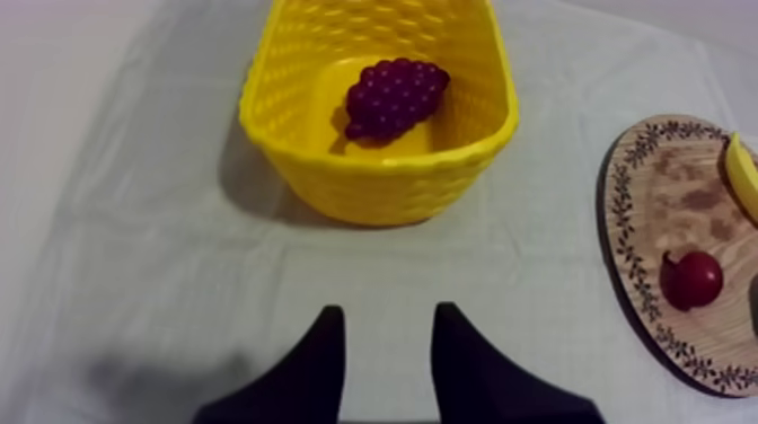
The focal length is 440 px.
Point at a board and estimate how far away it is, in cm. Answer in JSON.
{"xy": [632, 226], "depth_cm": 34.6}
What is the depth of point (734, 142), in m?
0.38
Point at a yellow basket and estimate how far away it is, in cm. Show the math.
Pixel: (372, 186)
Opposite edges: (239, 113), (518, 113)
Apparent size = 518 - 239 = 279 px
Physical size ~ 18.3 cm
Depth = focal length * physical size / apparent size = 440 * 18.3 / 279 = 28.9 cm
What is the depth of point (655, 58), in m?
0.47
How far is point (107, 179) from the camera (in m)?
0.38
